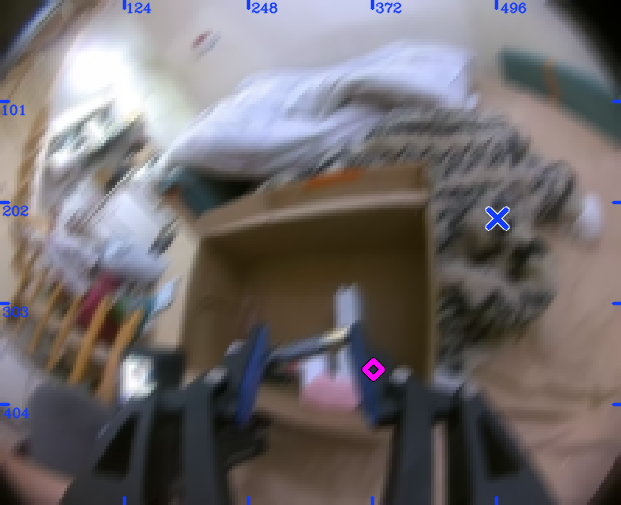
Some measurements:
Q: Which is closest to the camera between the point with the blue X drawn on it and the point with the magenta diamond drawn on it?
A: point with the magenta diamond drawn on it
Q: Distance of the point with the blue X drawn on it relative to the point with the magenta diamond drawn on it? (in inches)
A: 9.5
